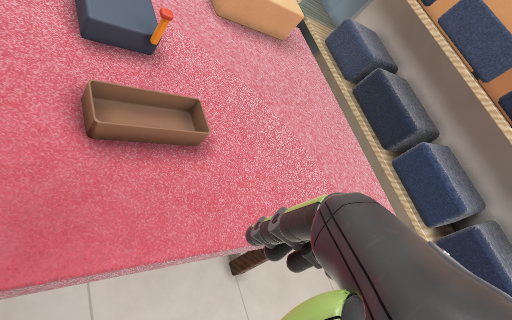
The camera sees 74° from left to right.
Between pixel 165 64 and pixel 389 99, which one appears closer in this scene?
pixel 165 64

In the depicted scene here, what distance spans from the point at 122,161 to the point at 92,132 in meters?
0.067

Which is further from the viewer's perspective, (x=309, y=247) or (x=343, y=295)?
(x=309, y=247)

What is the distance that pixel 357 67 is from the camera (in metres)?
1.833

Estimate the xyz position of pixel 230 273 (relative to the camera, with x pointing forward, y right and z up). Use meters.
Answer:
(1.490, -0.113, -0.502)

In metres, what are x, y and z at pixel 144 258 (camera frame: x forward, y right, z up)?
(0.513, -0.170, -0.150)

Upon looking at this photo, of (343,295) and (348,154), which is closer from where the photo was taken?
(343,295)

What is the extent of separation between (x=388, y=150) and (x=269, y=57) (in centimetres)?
93.3

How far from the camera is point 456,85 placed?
1.760m

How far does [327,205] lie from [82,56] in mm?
657

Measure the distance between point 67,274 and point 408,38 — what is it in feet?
6.805

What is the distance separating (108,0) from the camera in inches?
26.63

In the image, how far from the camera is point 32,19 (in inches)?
24.25

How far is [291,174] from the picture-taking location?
846 millimetres

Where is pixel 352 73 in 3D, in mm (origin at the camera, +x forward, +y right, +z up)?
(1859, 532, 477)

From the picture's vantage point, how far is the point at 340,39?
1.917 metres

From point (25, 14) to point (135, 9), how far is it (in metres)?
0.200

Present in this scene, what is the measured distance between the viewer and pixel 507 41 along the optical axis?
133.4cm

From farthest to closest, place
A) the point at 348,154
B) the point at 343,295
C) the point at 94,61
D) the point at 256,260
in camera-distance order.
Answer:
the point at 256,260, the point at 348,154, the point at 94,61, the point at 343,295

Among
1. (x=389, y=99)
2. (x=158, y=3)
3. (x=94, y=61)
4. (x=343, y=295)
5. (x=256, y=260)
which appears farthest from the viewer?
(x=389, y=99)

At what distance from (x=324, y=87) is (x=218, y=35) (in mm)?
456

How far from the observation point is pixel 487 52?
4.540 feet

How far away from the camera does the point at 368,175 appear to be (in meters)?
1.093
